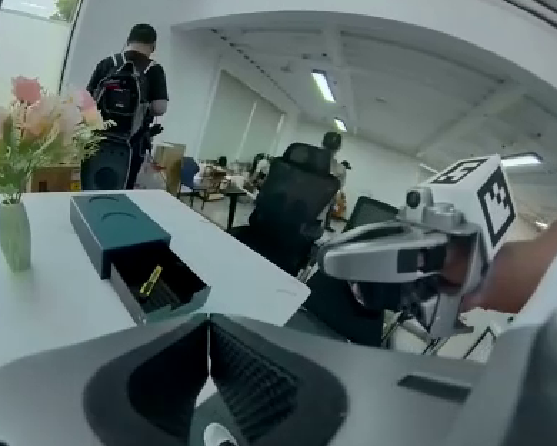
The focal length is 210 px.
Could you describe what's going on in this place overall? This is a bright indoor workspace with a white table in front, holding a vase of flowers and a dark green box. A person wearing a backpack stands beyond the table, and office chairs and more people are visible further back. A hand-held device with black-and-white square markers on it reaches in from the right.
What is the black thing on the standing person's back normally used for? It is a backpack, used for carrying belongings.
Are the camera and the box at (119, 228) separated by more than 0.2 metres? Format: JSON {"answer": true}
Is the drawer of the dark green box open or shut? Pulled open
